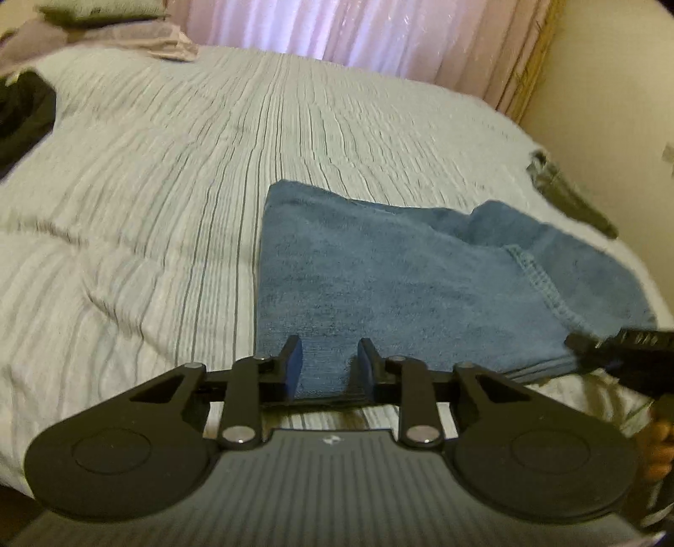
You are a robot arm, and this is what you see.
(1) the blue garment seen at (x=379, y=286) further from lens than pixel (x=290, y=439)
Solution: Yes
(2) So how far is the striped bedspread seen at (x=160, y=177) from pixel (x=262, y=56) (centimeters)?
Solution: It's about 92.2 centimeters.
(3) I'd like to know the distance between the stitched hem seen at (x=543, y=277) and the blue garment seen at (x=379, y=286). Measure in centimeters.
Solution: The distance is about 22.0 centimeters.
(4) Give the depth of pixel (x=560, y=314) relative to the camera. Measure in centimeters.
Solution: 25.5 centimeters, roughly.
